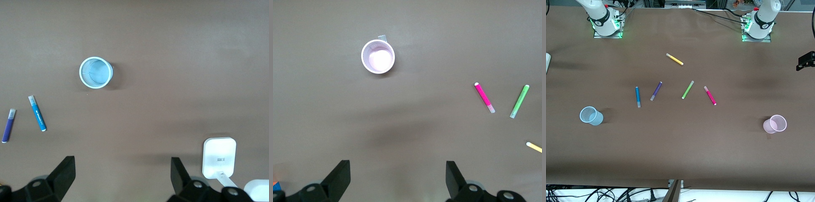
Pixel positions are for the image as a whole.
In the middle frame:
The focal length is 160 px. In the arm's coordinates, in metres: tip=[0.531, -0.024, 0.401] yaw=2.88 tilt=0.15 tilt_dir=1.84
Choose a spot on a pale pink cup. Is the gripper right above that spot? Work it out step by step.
Pale pink cup: pixel (378, 56)
Going straight down, the gripper lands at: (396, 95)
Error right in the image ≈ -0.055 m
Error up in the image ≈ 0.130 m
Image right, in the arm's axes = (cos(yaw), sin(yaw)) = (cos(2.88), sin(2.88)) = (-0.966, 0.259)
Image up, in the arm's axes = (-sin(yaw), cos(yaw)) = (-0.259, -0.966)
Move = error right × image right + error up × image up = -0.055 × (-0.966, 0.259) + 0.130 × (-0.259, -0.966) = (0.019, -0.140) m
New position = tip + move = (0.531, -0.024) + (0.019, -0.140) = (0.550, -0.164) m
Distance to move = √(0.019² + (-0.140)²) = 0.141 m
Lined up (within 0.02 m)? 0.141 ≥ 0.02, so no
